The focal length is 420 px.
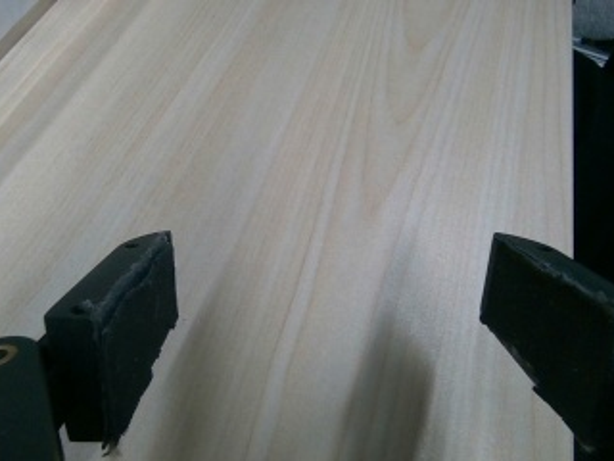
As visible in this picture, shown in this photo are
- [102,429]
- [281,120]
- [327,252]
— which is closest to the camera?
[102,429]

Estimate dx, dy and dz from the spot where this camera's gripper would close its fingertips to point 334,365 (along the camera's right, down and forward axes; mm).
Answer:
(2, 30, 3)

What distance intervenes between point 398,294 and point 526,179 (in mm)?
71

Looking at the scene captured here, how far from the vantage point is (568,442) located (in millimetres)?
117

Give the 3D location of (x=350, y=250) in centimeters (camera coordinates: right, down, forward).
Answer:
(1.4, 0.6, 13.3)

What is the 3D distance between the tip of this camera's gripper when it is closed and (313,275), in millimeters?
16

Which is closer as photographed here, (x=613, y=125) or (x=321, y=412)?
(x=321, y=412)

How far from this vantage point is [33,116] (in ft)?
0.453

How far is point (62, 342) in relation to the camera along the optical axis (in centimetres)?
6.2

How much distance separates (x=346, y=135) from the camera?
6.04 inches

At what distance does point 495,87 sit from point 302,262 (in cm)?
11.5

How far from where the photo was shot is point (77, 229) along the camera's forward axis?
123 millimetres

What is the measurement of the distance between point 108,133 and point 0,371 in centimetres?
10.2

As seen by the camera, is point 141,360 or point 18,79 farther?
point 18,79

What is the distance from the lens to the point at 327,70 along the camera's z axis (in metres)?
0.166

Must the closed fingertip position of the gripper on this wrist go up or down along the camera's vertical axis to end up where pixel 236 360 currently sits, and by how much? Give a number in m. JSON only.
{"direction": "down", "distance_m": 0.028}

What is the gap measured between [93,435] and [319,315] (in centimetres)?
7.0

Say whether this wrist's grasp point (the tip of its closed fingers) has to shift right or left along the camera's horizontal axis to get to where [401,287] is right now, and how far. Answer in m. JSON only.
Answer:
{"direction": "right", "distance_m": 0.023}

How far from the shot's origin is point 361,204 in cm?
14.1

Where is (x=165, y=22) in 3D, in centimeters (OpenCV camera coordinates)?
(-5.7, -8.4, 16.6)

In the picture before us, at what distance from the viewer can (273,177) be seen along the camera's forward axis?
0.463ft

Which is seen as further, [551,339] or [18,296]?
[18,296]

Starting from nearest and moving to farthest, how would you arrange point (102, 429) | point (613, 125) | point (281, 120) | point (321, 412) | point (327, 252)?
point (102, 429), point (321, 412), point (327, 252), point (281, 120), point (613, 125)

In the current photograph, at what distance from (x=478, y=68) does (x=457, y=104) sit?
0.026 metres

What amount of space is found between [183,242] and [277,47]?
92 mm

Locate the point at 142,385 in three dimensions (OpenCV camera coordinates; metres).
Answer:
(-0.031, 0.029, 0.077)

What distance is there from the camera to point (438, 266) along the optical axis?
0.135 metres
